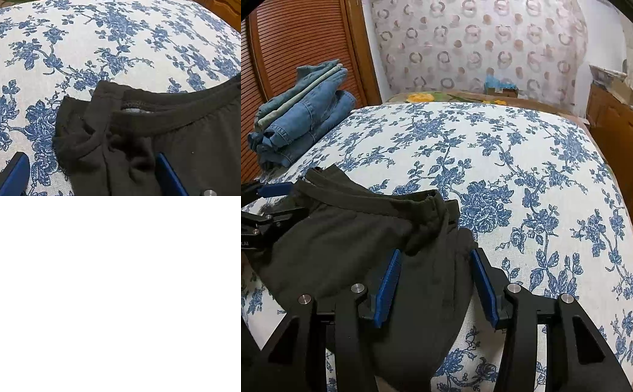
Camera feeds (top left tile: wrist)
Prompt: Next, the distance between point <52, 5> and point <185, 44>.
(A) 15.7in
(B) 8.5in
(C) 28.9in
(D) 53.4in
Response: B

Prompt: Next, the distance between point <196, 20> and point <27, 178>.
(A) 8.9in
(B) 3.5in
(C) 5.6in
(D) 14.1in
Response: D

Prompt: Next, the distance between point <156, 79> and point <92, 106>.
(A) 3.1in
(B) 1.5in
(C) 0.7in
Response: A

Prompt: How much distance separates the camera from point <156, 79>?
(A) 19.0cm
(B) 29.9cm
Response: A

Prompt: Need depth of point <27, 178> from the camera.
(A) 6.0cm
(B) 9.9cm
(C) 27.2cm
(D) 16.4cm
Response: B

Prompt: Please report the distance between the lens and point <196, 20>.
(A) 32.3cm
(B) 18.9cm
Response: A

